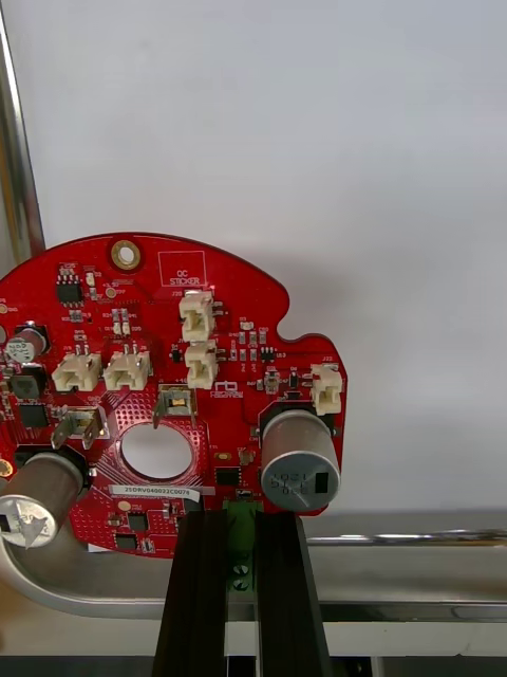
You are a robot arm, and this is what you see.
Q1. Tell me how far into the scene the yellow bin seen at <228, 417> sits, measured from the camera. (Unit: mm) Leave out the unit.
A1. not in this picture

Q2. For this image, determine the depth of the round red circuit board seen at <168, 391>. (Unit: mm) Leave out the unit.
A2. 94

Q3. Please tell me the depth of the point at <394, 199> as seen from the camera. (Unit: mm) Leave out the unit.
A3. 125

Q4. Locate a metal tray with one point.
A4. <423, 542>

